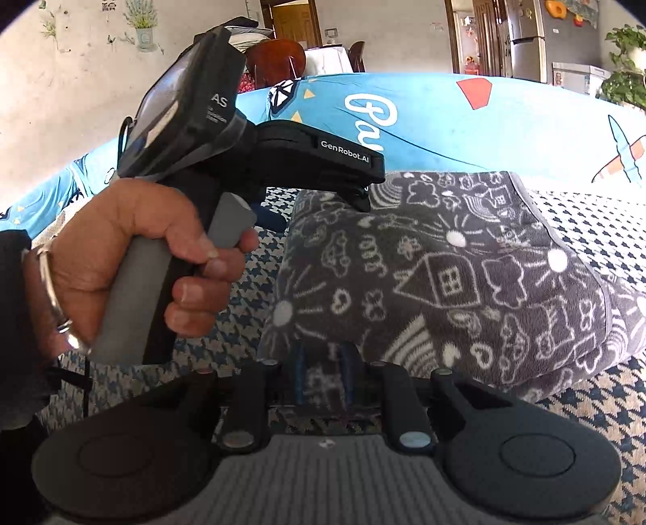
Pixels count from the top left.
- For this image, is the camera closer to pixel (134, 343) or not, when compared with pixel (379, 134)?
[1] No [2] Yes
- [2]
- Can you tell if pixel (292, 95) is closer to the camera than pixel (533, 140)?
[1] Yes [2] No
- [2]
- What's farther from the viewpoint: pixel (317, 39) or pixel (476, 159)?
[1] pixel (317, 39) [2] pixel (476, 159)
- [1]
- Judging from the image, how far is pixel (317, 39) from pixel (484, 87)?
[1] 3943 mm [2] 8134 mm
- [1]
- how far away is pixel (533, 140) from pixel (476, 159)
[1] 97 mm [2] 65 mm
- [1]
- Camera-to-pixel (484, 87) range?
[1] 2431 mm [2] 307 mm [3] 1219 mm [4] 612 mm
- [2]
